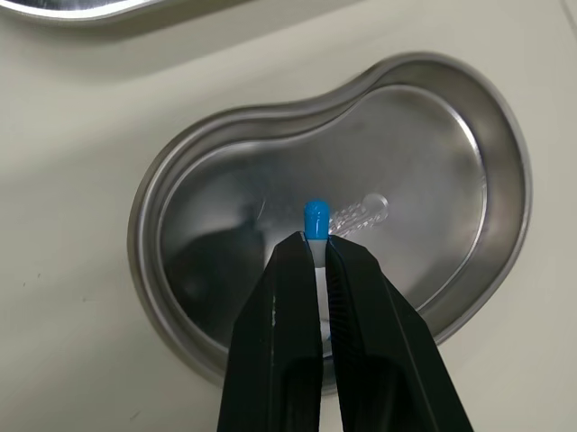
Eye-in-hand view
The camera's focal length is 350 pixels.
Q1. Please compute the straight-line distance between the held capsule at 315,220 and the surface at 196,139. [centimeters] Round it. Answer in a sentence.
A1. Taking depth into account, the held capsule at 315,220 and the surface at 196,139 are 5 cm apart.

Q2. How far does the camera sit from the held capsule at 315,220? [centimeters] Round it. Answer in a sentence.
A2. The camera sees the held capsule at 315,220 at a depth of 10 cm.

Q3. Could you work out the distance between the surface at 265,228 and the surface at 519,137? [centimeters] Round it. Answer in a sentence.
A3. distance from the surface at 265,228 to the surface at 519,137 is roughly 15 cm

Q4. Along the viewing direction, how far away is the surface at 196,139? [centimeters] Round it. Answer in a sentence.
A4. The estimated depth of the surface at 196,139 from the camera is 12 cm.

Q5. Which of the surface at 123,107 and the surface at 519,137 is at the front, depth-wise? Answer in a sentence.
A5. Of the surface at 123,107 and the surface at 519,137, the one in front from the camera's view is the surface at 123,107.

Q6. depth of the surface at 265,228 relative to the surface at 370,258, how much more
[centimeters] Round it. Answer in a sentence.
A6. The depth offset of the surface at 265,228 relative to the surface at 370,258 is 7 cm.

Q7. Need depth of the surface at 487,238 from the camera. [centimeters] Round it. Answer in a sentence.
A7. Relative to the camera, the surface at 487,238 sits at a depth of 17 cm.

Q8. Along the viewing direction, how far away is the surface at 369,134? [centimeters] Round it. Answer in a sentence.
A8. From the viewpoint of this photo, the surface at 369,134 is 16 cm away.

